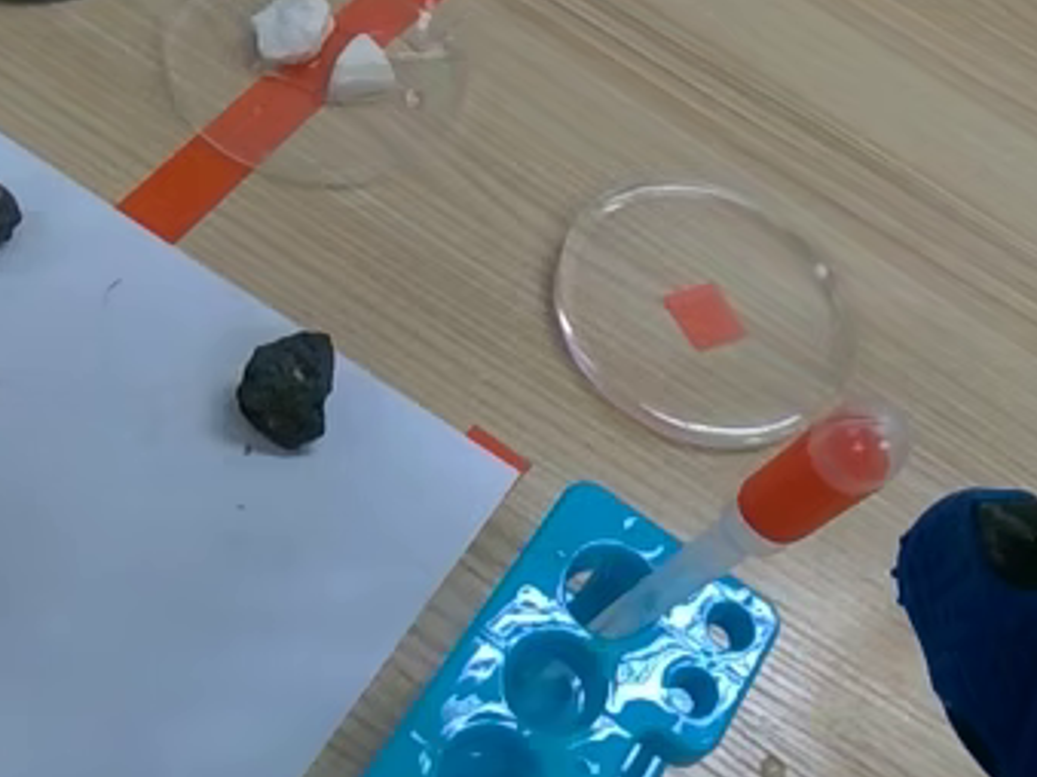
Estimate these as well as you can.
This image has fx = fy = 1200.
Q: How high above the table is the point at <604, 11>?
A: approx. 0.0 centimetres
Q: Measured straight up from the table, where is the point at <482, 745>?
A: approx. 6.9 centimetres
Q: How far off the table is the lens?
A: approx. 27.5 centimetres
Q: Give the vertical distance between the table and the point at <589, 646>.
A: approx. 7.2 centimetres
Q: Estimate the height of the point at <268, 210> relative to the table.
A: approx. 0.0 centimetres
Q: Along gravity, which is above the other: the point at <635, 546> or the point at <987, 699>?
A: the point at <987, 699>
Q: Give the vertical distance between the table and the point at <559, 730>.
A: approx. 7.1 centimetres
